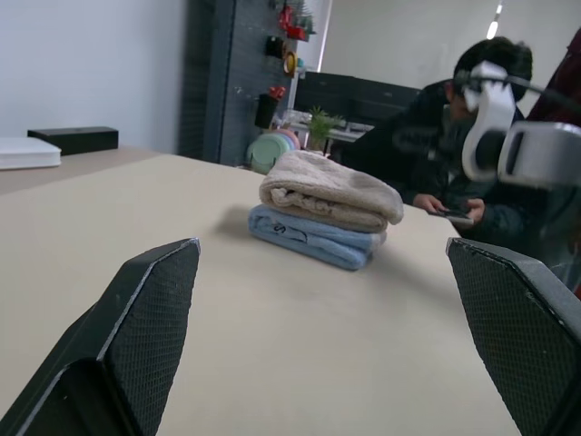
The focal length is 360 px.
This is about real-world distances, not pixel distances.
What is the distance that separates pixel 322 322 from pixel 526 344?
0.219 m

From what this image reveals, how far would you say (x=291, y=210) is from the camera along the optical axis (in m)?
0.408

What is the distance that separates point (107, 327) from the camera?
0.060 meters

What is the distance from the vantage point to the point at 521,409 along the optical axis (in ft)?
0.225

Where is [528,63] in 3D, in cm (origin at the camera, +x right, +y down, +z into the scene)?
(59.5, -39.0, 87.2)

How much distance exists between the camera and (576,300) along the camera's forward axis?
6.4 cm

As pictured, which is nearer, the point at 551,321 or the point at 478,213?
the point at 551,321

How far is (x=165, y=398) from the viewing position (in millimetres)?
77

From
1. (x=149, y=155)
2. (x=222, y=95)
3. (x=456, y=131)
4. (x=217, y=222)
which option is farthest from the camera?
(x=222, y=95)

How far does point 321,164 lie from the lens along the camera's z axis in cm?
47.5

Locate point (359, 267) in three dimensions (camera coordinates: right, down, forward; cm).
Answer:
(7.4, 5.1, 38.1)

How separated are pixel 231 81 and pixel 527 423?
1160mm

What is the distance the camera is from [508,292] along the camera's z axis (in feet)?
0.241

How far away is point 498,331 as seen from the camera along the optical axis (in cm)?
7.7

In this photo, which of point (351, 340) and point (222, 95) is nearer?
point (351, 340)

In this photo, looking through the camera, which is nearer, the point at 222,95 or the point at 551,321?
the point at 551,321

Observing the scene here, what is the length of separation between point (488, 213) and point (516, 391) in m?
0.919

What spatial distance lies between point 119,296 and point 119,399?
0.058 ft

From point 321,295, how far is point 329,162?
0.221 metres

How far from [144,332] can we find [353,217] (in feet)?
1.130

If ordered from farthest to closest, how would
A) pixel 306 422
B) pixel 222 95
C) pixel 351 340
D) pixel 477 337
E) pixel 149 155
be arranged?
1. pixel 222 95
2. pixel 149 155
3. pixel 351 340
4. pixel 306 422
5. pixel 477 337

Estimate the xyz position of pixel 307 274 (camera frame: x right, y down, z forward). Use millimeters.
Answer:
(18, 55, 355)

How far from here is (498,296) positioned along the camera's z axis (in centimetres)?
7.7
